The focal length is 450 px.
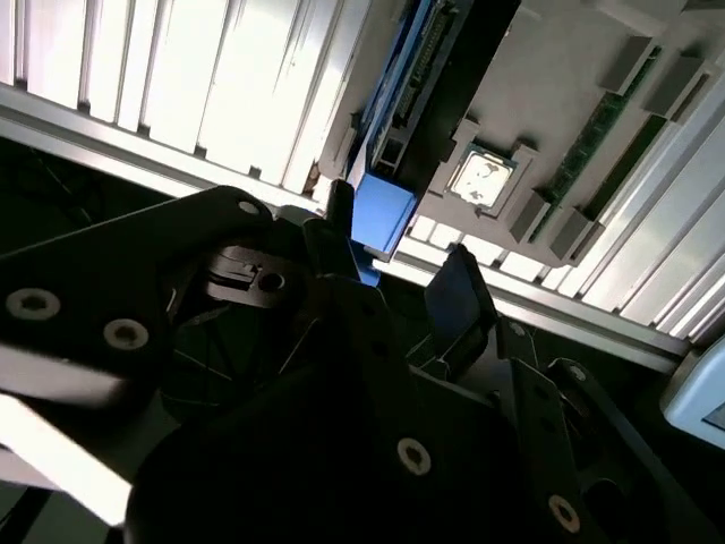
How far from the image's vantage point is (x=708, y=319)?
0.389 metres

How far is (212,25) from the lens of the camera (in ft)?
0.901

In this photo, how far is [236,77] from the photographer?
29.0 cm

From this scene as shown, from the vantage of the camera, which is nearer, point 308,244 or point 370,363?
point 370,363

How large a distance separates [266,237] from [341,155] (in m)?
0.207

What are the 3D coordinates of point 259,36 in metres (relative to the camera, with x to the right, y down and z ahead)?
(-0.063, -0.146, 0.278)

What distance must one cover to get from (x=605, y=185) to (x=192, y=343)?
1.350 metres

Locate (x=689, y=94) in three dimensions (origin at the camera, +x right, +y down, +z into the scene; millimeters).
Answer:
(201, -107, 271)

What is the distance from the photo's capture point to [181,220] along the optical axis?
9.2 centimetres

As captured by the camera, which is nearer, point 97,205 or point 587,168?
point 587,168

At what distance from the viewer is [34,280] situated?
0.066 meters

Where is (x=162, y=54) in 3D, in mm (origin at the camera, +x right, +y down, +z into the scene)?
(-127, -137, 283)

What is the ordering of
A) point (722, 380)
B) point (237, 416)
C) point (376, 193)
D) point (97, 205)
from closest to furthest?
point (237, 416) < point (376, 193) < point (722, 380) < point (97, 205)

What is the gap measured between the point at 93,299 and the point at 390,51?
25.8cm

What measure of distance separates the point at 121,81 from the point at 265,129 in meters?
0.097

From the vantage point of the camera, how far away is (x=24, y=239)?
125.8 centimetres

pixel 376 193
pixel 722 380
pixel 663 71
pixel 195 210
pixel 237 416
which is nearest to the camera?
pixel 237 416

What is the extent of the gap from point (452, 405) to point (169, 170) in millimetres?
299

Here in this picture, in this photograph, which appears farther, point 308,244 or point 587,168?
point 587,168

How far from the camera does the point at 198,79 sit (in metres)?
0.291

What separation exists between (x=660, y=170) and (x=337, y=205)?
295 mm

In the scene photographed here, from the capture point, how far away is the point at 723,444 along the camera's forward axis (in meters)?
0.420

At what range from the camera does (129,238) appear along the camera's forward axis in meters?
0.081
